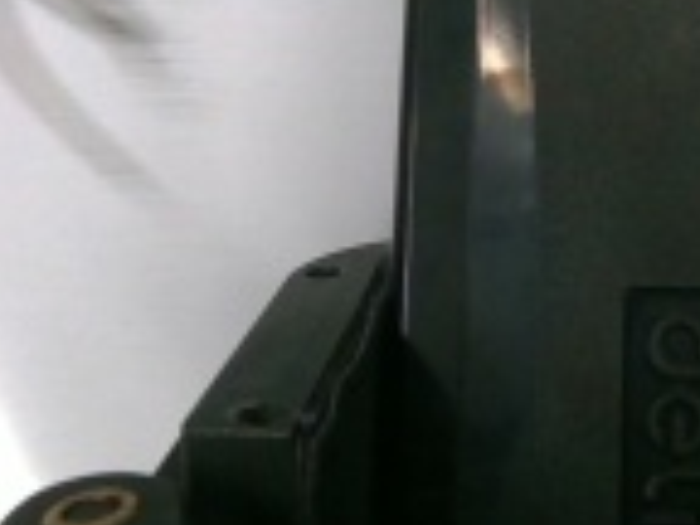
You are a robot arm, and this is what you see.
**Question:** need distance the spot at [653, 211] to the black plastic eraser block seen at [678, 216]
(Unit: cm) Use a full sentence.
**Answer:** The estimated distance from the black plastic eraser block seen at [678, 216] to the spot at [653, 211] is 0.2 cm.

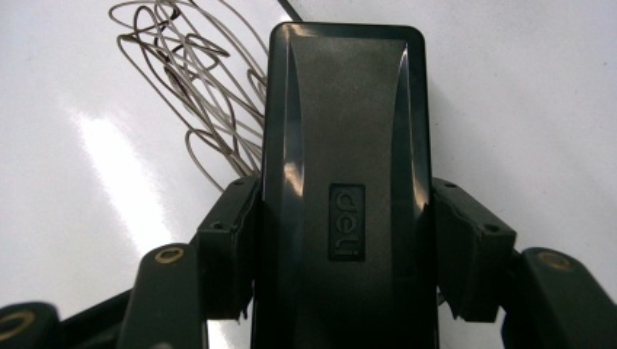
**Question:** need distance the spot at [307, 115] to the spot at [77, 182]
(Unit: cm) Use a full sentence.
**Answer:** The estimated distance from the spot at [77, 182] to the spot at [307, 115] is 9.7 cm.

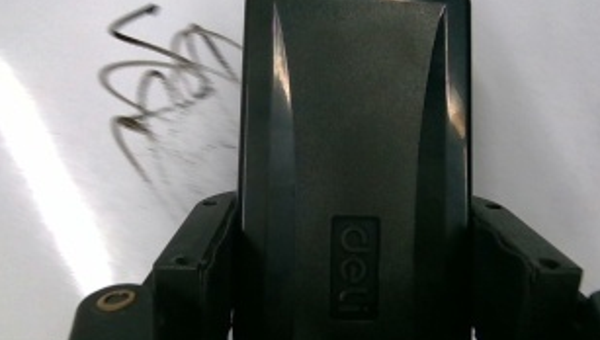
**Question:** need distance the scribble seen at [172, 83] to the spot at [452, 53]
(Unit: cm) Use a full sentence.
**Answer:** The estimated distance from the spot at [452, 53] to the scribble seen at [172, 83] is 7.4 cm.

